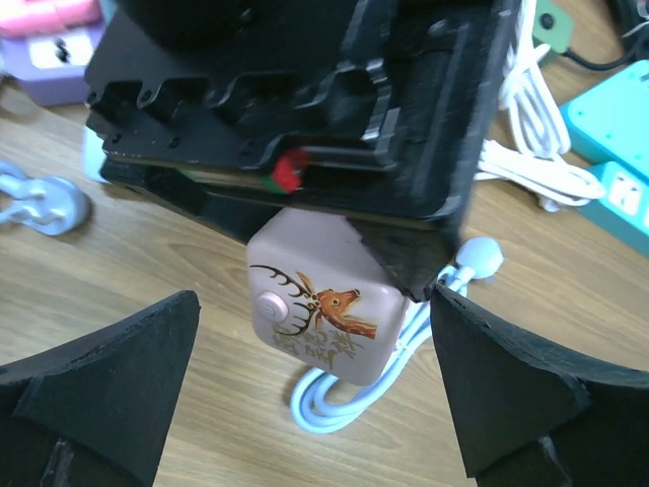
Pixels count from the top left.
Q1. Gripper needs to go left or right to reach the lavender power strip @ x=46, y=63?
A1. left

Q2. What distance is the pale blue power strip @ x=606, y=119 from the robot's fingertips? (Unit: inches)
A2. 15.7 in

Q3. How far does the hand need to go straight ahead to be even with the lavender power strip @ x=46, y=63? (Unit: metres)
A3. 0.164 m

